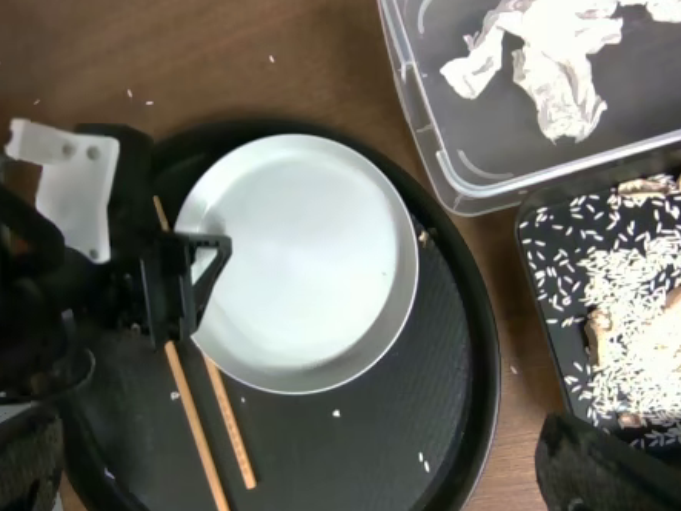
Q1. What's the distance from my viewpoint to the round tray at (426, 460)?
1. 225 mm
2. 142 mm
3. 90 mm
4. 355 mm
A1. 4

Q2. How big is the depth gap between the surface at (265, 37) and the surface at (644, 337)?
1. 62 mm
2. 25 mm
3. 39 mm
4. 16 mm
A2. 1

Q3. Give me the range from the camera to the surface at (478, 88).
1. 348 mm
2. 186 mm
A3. 1

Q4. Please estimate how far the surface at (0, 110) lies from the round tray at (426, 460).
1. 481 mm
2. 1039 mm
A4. 1

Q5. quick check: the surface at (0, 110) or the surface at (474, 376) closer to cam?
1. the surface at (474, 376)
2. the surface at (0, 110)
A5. 1

